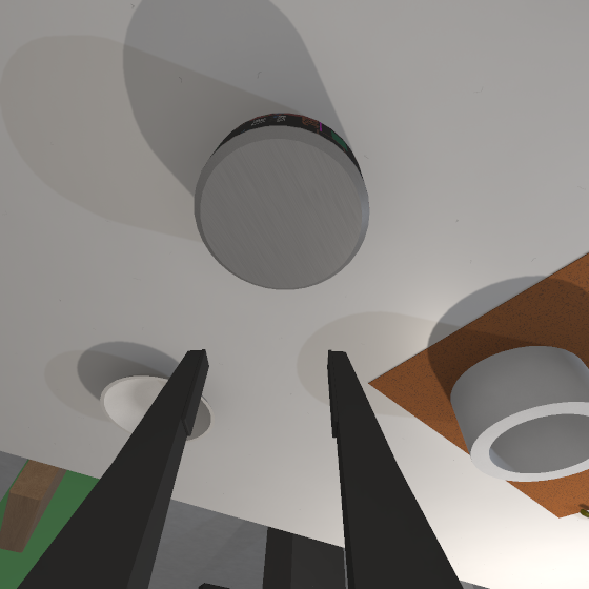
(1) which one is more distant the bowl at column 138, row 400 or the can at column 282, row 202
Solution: bowl
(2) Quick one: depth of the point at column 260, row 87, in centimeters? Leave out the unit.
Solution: 17.0
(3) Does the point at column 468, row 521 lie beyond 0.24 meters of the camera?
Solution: yes
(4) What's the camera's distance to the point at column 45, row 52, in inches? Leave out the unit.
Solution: 6.5
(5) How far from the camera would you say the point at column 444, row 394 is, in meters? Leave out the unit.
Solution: 0.298
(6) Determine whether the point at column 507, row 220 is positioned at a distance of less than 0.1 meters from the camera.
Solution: no
